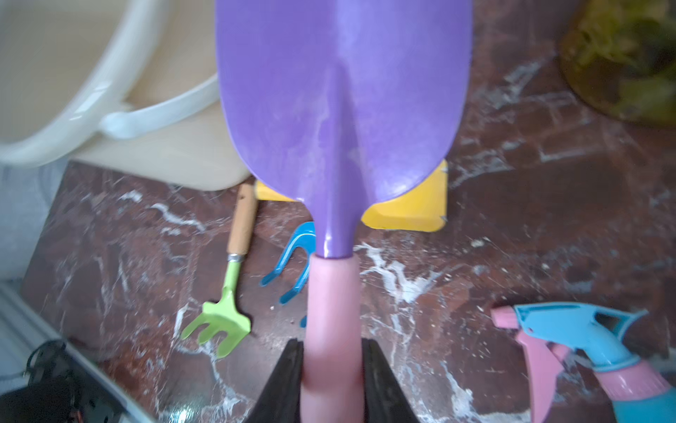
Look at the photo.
* **how much farther pixel [88, 214] is than pixel [363, 310]:** 172 mm
* **greater camera distance (pixel [537, 384], pixel [215, 242]):** Pixel [215, 242]
* **pixel [527, 14] depth:** 239 mm
* **camera depth of pixel [168, 376]:** 306 mm
* **dist pixel [527, 14] to pixel [363, 310]:** 324 mm
